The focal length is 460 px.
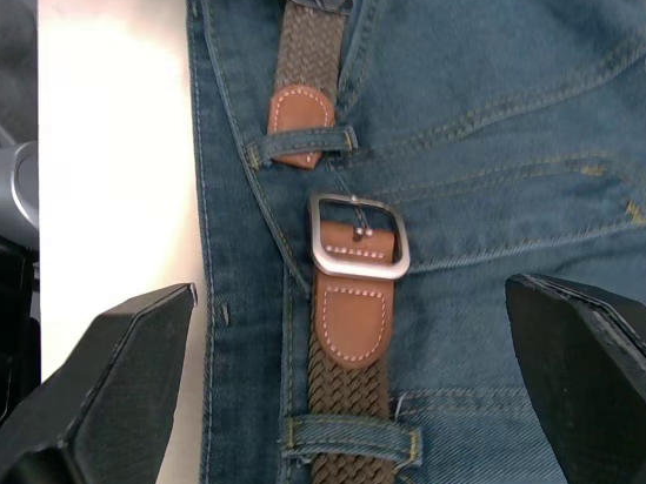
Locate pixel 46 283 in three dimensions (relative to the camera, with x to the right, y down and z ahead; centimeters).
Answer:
(-12.9, 1.9, 21.6)

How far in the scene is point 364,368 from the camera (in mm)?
178

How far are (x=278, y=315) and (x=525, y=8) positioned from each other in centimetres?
22.1

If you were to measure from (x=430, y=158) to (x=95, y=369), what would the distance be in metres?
0.191

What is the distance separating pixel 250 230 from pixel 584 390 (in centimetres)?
15.2

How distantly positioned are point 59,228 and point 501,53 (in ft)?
0.804

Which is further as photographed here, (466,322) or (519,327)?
(466,322)

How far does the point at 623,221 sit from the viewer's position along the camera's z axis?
208 mm

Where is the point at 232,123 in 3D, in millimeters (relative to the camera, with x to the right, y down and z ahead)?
(-41, -54, 212)

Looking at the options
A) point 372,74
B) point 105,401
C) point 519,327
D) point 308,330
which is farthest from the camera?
point 372,74

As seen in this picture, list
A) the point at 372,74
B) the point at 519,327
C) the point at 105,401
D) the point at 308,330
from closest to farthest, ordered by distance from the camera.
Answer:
1. the point at 105,401
2. the point at 519,327
3. the point at 308,330
4. the point at 372,74

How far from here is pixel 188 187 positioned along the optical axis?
0.240m

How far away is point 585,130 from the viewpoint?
0.226m

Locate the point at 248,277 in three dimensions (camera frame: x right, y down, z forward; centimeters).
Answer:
(-3.1, 1.5, 19.3)

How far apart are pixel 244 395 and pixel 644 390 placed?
0.145 metres

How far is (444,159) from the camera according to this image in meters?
0.224

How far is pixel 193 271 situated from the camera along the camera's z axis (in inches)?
8.85

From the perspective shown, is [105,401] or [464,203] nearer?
[105,401]

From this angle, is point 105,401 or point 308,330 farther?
point 308,330

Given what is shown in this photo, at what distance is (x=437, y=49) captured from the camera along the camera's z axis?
252 millimetres

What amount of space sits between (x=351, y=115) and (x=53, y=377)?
0.635ft

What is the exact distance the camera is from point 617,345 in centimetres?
6.4

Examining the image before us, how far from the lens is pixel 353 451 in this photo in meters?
0.161
